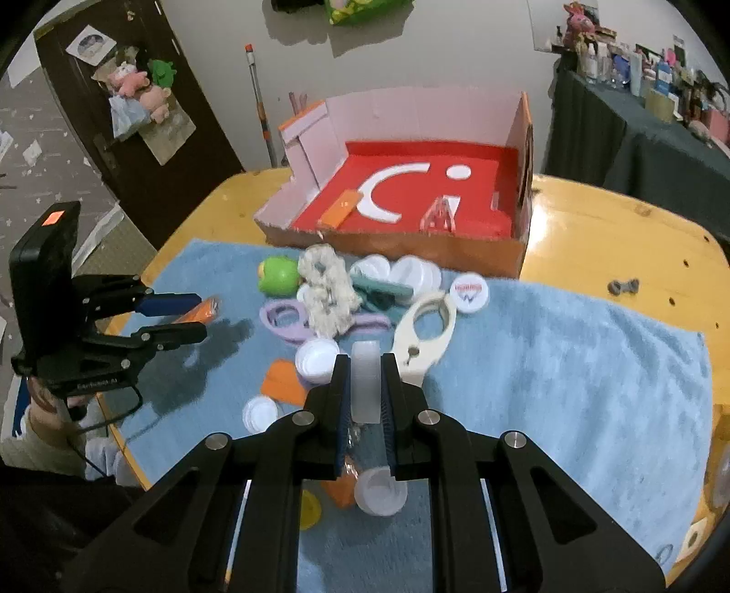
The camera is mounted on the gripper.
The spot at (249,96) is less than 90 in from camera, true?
yes
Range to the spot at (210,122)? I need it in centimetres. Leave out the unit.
132.3
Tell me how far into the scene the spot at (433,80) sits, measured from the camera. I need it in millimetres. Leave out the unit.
884
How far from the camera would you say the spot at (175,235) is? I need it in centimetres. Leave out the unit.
46.7
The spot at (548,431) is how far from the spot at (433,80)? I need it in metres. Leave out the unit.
1.217
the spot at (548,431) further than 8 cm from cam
yes
